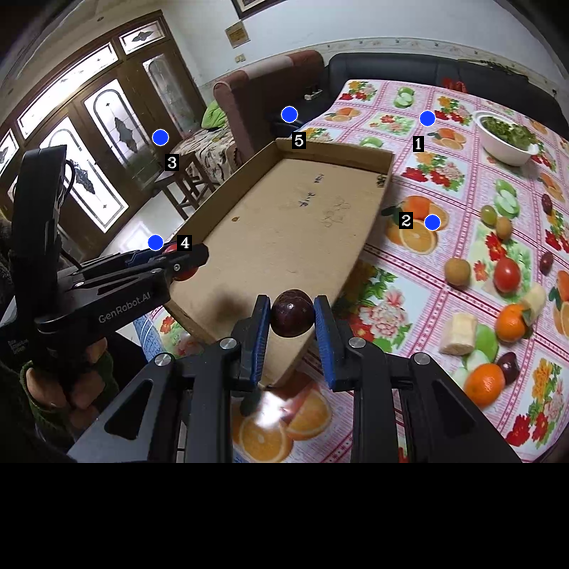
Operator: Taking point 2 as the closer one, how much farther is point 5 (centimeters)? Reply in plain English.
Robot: by 102.3 cm
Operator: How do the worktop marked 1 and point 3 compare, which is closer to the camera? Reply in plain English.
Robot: The worktop marked 1 is closer.
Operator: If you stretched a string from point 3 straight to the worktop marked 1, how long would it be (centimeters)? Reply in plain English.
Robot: I'd say 312.1 cm.
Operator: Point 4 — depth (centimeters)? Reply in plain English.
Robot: The camera is 184.5 cm from point 4.
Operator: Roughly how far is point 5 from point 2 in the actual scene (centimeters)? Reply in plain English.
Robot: I'd say 132.0 cm.
